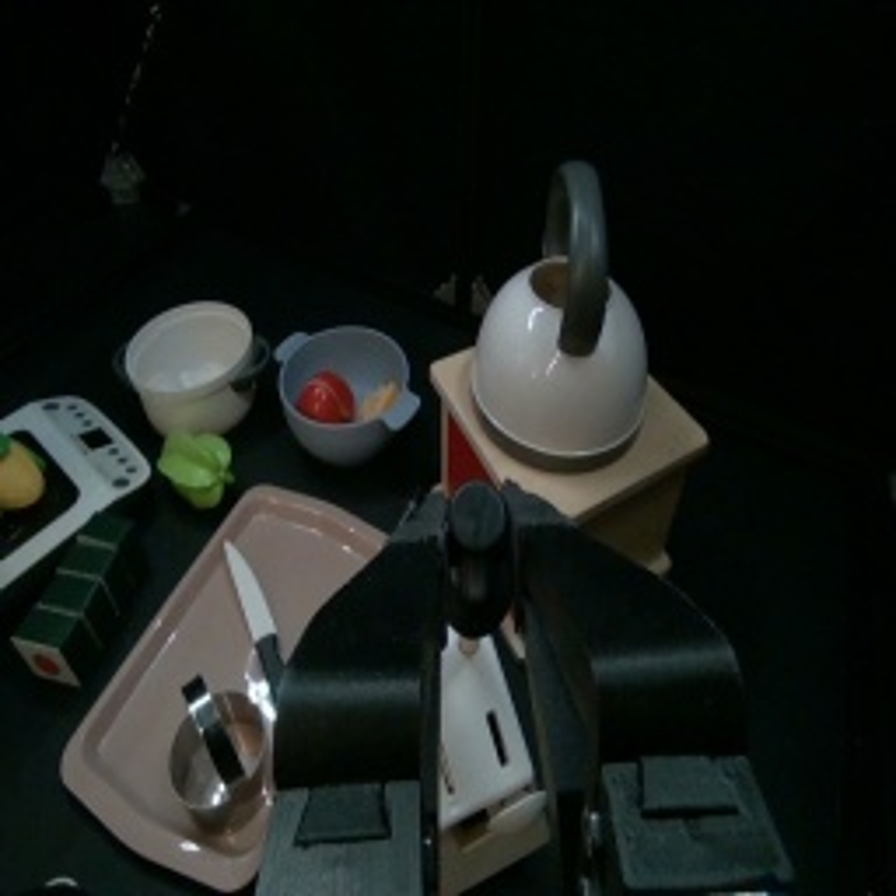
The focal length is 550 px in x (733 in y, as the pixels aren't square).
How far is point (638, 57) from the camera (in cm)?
46.0
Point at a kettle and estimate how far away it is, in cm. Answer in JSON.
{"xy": [558, 379], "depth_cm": 33.9}
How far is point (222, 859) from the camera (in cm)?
31.6
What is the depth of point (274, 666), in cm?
38.4
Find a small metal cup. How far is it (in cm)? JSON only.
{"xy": [215, 803], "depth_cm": 33.8}
